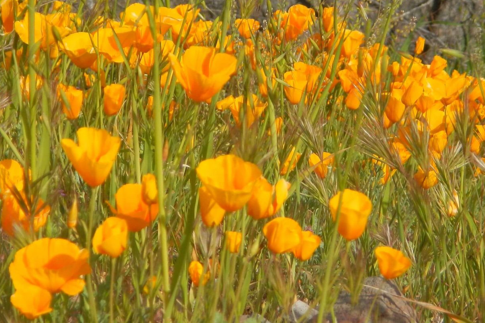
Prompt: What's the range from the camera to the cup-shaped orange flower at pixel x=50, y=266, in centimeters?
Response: roughly 65.7 cm

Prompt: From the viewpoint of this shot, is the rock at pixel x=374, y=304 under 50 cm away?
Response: no

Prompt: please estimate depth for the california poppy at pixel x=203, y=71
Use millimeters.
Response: roughly 731 mm

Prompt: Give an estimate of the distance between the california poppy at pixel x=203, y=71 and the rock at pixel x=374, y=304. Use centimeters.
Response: roughly 28.6 cm

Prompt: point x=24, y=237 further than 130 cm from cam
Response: no

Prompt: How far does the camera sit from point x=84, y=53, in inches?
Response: roughly 32.8 in

